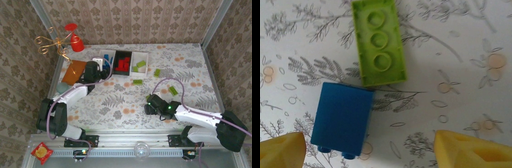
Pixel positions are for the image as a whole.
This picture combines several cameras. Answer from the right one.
**Question:** The lime brick located at [379, 39] sideways from the fingers: how far?
**Answer:** Right: 7 mm

**Question:** need to line up on the blue brick located at [341, 119], how much each way
**Answer:** Left: 17 mm, then up: 1 mm

**Question:** Along the direction of approach, how far does the blue brick located at [341, 119] lie ahead of the tips?
**Answer:** About 15 mm

**Question:** In gripper-forward terms, how far away is the lime brick located at [379, 39] from the tips?
**Answer:** About 57 mm

